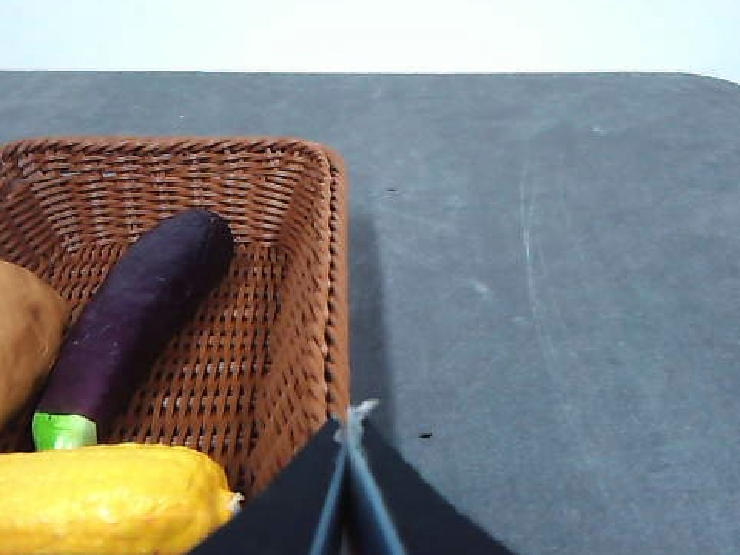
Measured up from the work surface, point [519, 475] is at 0.0 centimetres.
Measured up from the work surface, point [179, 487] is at 4.9 centimetres.
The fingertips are 11.4 centimetres off the work surface.
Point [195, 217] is 4.5 centimetres above the work surface.
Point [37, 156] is 5.9 centimetres above the work surface.
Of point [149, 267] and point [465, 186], point [465, 186] is lower.
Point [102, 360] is 3.7 centimetres above the work surface.
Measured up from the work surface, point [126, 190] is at 4.0 centimetres.
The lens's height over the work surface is 21.1 centimetres.
